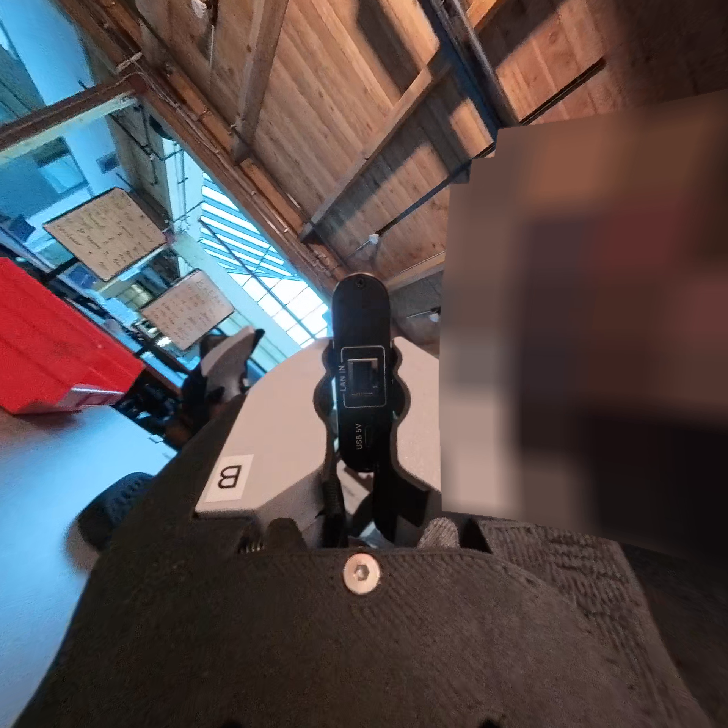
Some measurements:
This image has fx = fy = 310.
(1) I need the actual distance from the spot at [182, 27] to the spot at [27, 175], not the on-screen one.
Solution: As the crow flies, the spot at [182, 27] to the spot at [27, 175] is 9.8 ft.
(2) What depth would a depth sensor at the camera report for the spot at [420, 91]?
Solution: The depth of the spot at [420, 91] is 6.8 ft.
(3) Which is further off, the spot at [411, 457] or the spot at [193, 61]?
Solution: Of the pair the spot at [411, 457] and the spot at [193, 61], the one farther out is the spot at [193, 61].
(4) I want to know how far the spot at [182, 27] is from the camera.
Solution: The distance from the camera to the spot at [182, 27] is 10.7 ft.
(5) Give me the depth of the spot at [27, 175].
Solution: The distance from the camera to the spot at [27, 175] is 13.7 ft.
